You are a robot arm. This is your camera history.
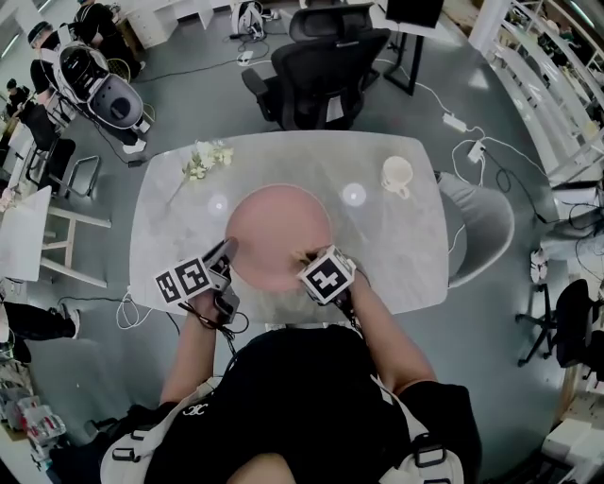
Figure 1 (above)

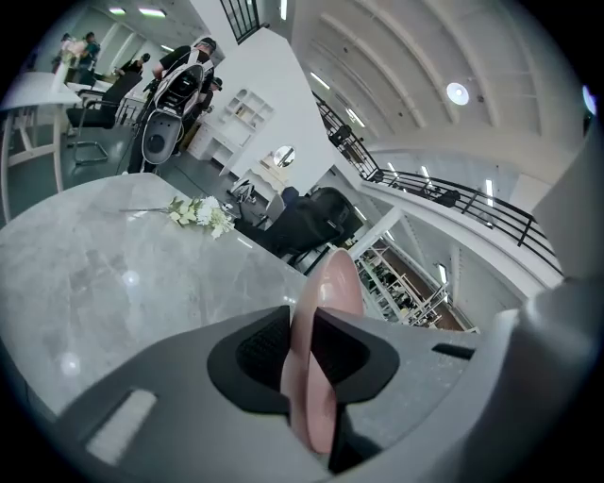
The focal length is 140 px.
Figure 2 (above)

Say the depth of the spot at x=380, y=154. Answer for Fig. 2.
Depth: 15.2 ft.
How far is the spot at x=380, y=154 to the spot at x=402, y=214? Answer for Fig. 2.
Best guess: 9.9 ft.
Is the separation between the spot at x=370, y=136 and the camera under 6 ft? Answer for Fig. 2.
no
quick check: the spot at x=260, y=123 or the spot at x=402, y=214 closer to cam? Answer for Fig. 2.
Closer: the spot at x=260, y=123
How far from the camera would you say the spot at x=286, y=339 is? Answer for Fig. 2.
Roughly 0.3 ft from the viewpoint.
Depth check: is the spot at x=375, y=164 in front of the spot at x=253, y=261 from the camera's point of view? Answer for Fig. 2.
no
